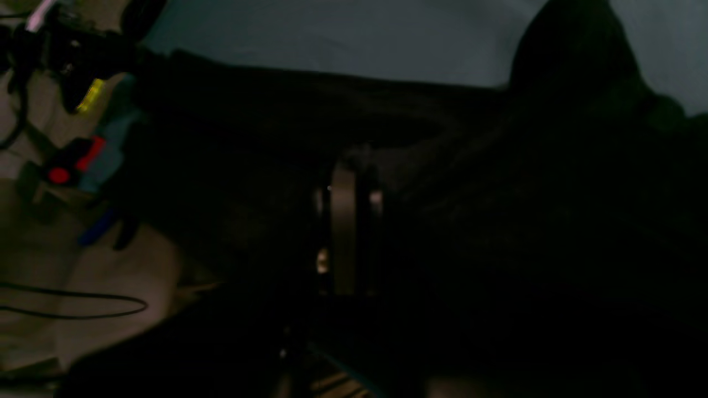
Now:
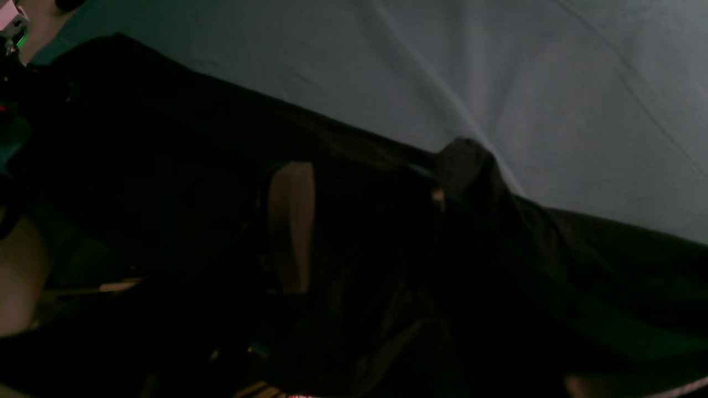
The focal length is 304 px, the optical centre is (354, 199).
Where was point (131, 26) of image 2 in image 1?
[188, 45]
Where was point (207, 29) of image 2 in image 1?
[245, 26]
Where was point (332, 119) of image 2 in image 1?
[365, 80]
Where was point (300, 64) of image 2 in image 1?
[330, 32]
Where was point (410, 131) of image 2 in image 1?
[459, 71]
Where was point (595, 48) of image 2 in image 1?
out of view
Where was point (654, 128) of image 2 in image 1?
out of view
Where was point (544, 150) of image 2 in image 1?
[668, 45]
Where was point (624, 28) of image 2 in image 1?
out of view
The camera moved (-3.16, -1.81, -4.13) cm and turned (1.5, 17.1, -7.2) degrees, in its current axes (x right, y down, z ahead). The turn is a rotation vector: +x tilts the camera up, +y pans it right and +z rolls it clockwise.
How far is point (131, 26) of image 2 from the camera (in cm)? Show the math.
Same point in image 1: (188, 45)
Lens distortion: small
With the camera's turn undone = (188, 45) rotated by (-1.5, -17.1, 7.2) degrees = (75, -11)
Parallax in x = 75 - 131 = -56 px
Pixels from centre = 75 - 354 = -279 px
Depth = (focal length * move right - pixels from centre * move ahead) / parallax = (304 * (-3.16) - (-279) * (-4.13)) / (-56) = (-960.64 - 1152.27) / (-56) = -2112.91 / (-56) = 37.7 cm
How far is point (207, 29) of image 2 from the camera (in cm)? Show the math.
Same point in image 1: (245, 26)
Lens distortion: small
With the camera's turn undone = (245, 26) rotated by (-1.5, -17.1, 7.2) degrees = (157, -10)
Parallax in x = 157 - 207 = -50 px
Pixels from centre = 157 - 354 = -197 px
Depth = (focal length * move right - pixels from centre * move ahead) / parallax = (304 * (-3.16) - (-197) * (-4.13)) / (-50) = (-960.64 - 813.61) / (-50) = -1774.25 / (-50) = 35.5 cm
